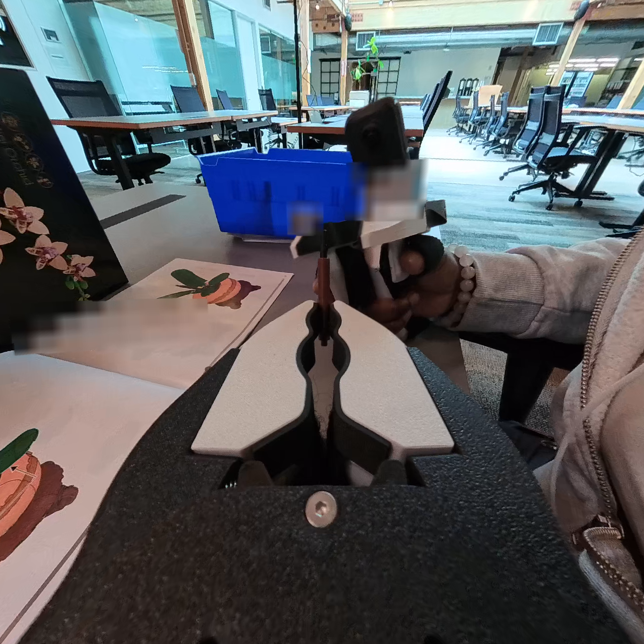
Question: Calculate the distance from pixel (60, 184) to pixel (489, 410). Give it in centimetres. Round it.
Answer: 123 centimetres.

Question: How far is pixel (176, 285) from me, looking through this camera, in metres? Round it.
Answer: 0.32 metres.

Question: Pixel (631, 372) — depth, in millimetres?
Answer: 155 millimetres.

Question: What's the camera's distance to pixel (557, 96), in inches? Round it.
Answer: 99 inches.

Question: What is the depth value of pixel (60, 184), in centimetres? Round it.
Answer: 24 centimetres.

